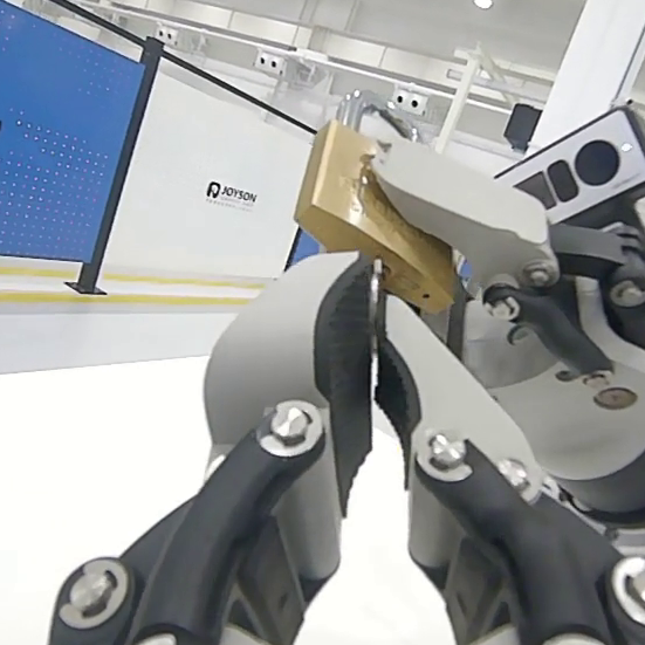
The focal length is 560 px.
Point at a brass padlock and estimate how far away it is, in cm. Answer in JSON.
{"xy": [343, 210], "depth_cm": 12.0}
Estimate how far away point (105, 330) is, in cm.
222.7
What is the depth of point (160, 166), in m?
2.689
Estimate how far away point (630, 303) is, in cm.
14.4
